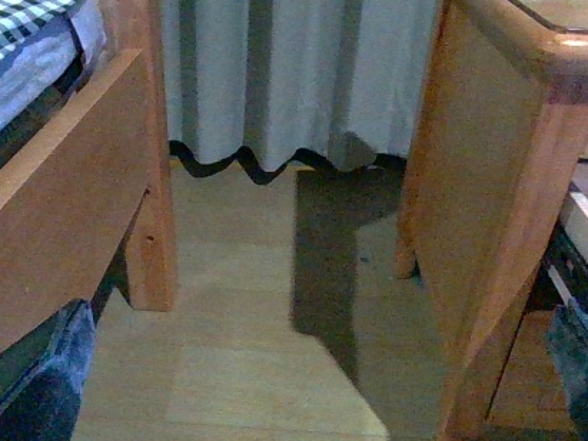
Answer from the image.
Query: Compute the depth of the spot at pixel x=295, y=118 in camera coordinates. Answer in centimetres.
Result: 112.2 cm.
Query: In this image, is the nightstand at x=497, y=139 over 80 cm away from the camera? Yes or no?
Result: no
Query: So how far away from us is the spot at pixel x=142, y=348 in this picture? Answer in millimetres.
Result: 768 mm or so.
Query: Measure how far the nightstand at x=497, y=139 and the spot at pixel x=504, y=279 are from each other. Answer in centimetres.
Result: It's about 11.7 cm.
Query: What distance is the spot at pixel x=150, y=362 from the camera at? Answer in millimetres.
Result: Around 747 mm.
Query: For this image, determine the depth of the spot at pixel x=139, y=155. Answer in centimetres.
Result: Its depth is about 58.8 cm.
